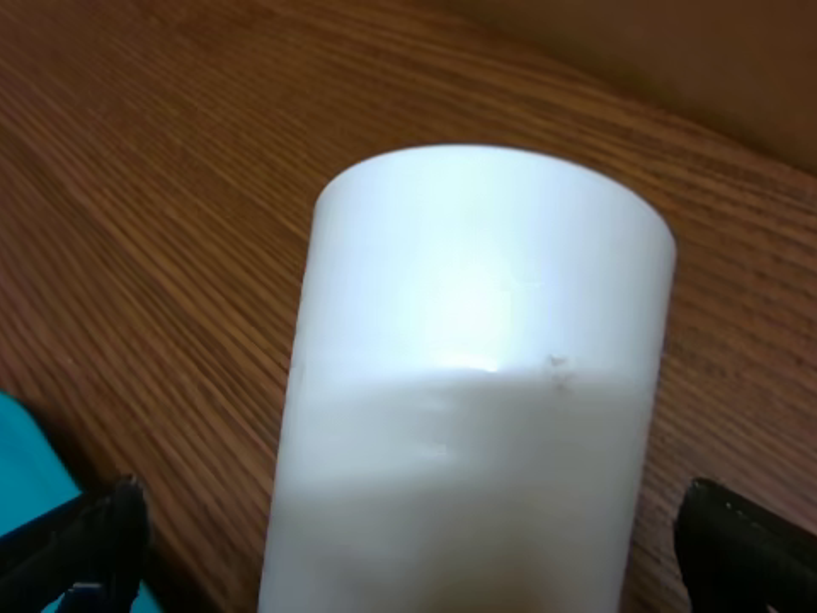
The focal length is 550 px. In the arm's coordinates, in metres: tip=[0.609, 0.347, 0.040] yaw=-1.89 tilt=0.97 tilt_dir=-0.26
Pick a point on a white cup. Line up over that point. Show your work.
White cup: at (489, 269)
Going straight down, the gripper lands at: (409, 507)
Error right in the image ~ 0.014 m
Error up in the image ~ 0.027 m
Image right, in the arm's axes = (cos(yaw), sin(yaw)) = (cos(-1.89), sin(-1.89)) = (-0.314, -0.949)
Image up, in the arm's axes = (-sin(yaw), cos(yaw)) = (0.949, -0.314)
Move = error right * image right + error up * image up = 0.014 * (-0.314, -0.949) + 0.027 * (0.949, -0.314) = (0.021, -0.022) m
New position = tip + move = (0.609, 0.347) + (0.021, -0.022) = (0.630, 0.325) m
Length of the move = sqrt(0.021**2 + (-0.022)**2) = 0.030 m
Lined up before moving (within 0.02 m)? 0.030 >= 0.02, so no
